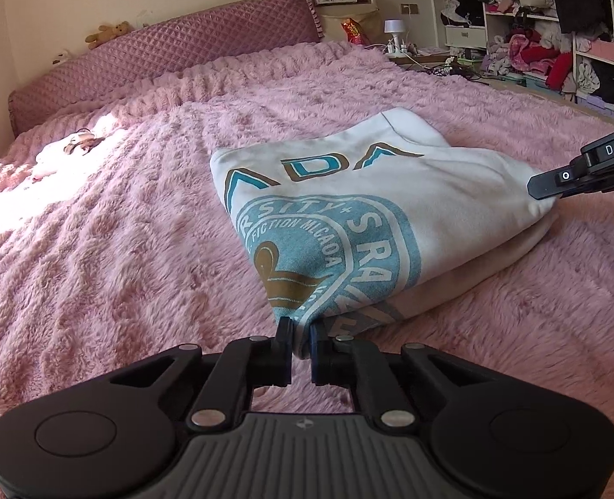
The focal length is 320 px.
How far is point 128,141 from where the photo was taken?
86.3 cm

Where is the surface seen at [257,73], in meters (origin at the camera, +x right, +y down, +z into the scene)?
(-0.233, -0.830, 1.355)

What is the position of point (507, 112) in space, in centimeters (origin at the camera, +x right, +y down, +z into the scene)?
(38.6, -26.3, 49.5)

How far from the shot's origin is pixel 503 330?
178 mm

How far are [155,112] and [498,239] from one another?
1.448 m

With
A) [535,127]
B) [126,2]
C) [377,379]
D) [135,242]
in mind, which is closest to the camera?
[377,379]

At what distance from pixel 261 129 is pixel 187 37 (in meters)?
1.422

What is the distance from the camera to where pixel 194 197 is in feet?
1.324

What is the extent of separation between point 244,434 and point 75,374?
0.740 ft

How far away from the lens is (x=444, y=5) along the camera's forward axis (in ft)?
6.382

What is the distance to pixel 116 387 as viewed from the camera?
0.064 m

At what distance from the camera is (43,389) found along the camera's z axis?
7.03 inches

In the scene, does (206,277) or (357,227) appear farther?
(206,277)

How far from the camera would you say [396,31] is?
1.249 m

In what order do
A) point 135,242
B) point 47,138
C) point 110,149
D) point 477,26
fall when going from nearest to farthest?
point 135,242 < point 110,149 < point 47,138 < point 477,26

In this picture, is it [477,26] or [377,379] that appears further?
[477,26]

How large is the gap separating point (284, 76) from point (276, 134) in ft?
3.205

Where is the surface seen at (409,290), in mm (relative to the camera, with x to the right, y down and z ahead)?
(60, 24, 183)

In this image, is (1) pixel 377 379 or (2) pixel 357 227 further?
(2) pixel 357 227

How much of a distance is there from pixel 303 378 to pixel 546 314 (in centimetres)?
17.0

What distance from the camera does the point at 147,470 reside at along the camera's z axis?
0.042 metres

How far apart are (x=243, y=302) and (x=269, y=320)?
30 mm

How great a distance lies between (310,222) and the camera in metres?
0.201
